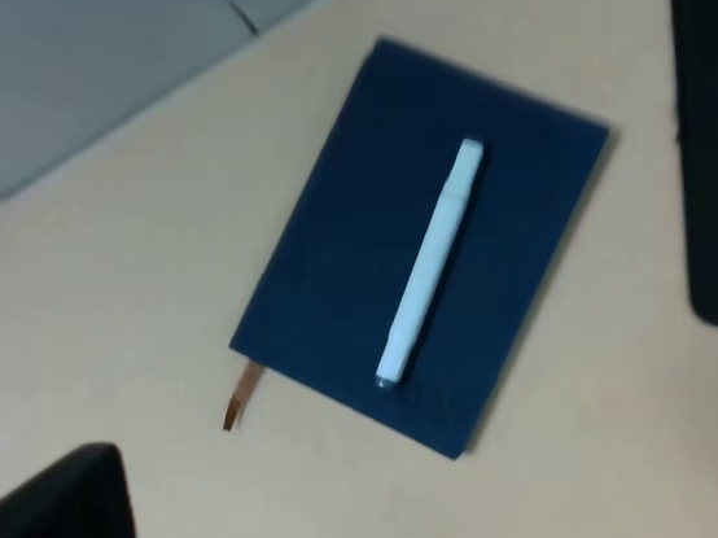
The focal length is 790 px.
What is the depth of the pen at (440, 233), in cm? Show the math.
True size ≈ 15.6 cm
Edges: (383, 388), (475, 141)
Apparent size = √((475 - 383)² + (388 - 141)²) = 264 px
Depth = focal length × true size / apparent size = 790 × 15.6 / 264 = 46.7 cm
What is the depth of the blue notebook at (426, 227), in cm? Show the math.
True size ≈ 21.5 cm
Edges: (343, 403), (495, 84)
Apparent size = √((495 - 343)² + (403 - 84)²) = 353 px
Depth = focal length × true size / apparent size = 790 × 21.5 / 353 = 48.1 cm
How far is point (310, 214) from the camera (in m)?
0.489
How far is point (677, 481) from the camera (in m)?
0.446
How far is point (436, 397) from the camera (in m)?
0.460
